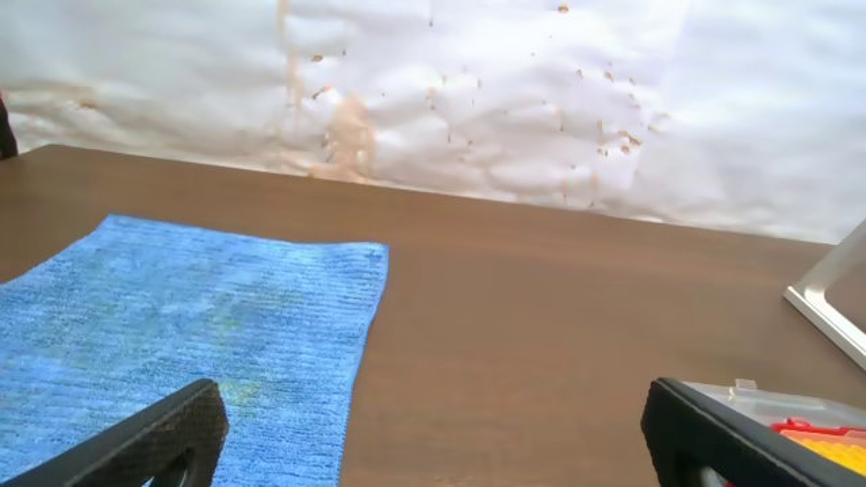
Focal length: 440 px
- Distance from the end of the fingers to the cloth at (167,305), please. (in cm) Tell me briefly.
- Distance is 33.8 cm.
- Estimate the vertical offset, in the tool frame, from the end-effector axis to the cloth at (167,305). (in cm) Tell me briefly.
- You'd move 13.0 cm down.
